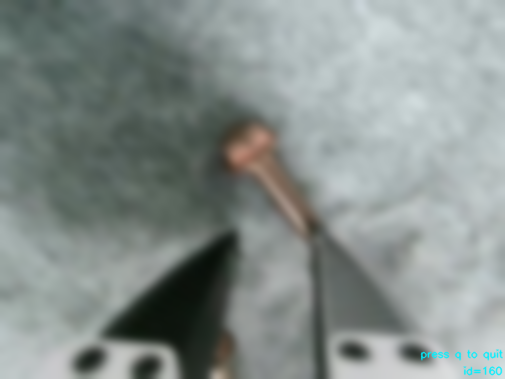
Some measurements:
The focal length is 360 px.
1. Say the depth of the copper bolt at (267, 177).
11.1 centimeters
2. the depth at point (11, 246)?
10.4 centimeters
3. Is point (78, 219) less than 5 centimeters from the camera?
No
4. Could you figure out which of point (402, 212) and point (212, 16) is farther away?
Point (402, 212)
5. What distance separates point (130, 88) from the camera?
10.3 centimeters
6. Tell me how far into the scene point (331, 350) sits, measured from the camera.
7.4 centimeters
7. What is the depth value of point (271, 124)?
11.5 centimeters
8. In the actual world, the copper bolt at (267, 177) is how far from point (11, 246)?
7.8 centimeters
